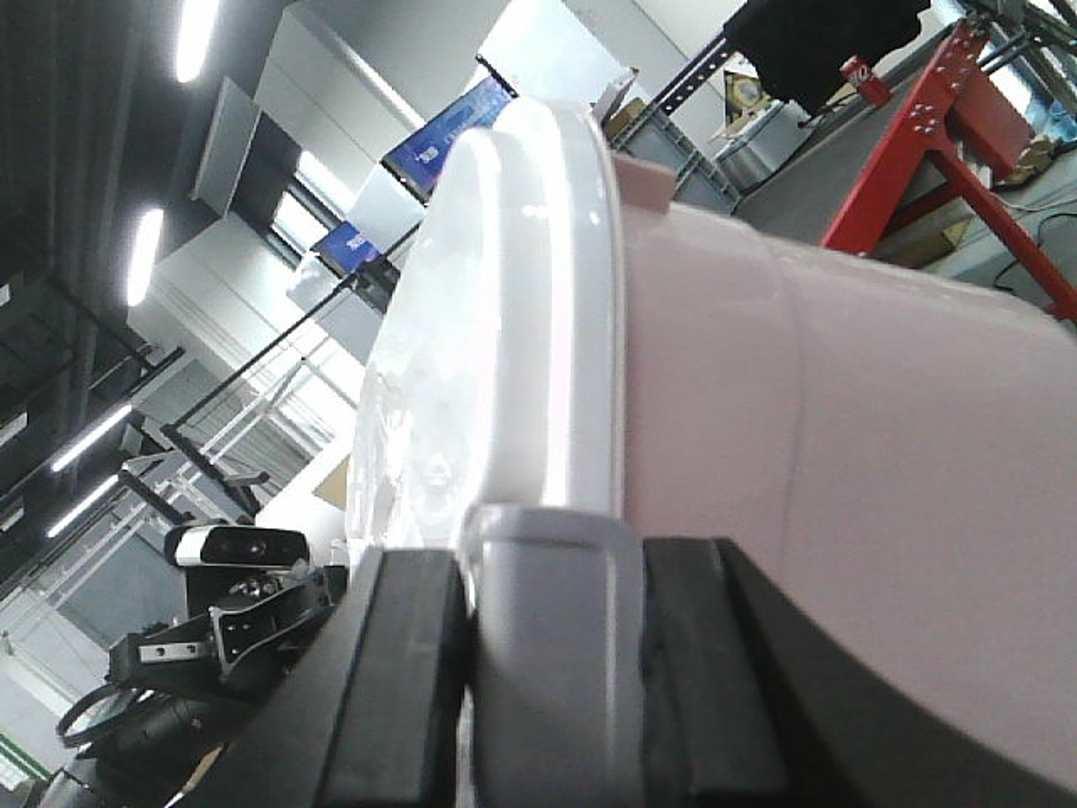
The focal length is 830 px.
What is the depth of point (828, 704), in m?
0.075
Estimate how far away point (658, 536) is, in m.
0.121
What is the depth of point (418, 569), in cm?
9.8
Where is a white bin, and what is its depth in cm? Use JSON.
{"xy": [808, 438], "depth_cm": 14.4}
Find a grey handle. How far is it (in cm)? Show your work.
Location: (556, 659)
Edge pixels: (475, 656), (640, 656)
Span in the image = 640 - 475 = 165 px
Actual span ~ 1.9 cm
Distance = focal length * actual span / span in the image = 830 * 1.9 / 165 = 9.6 cm
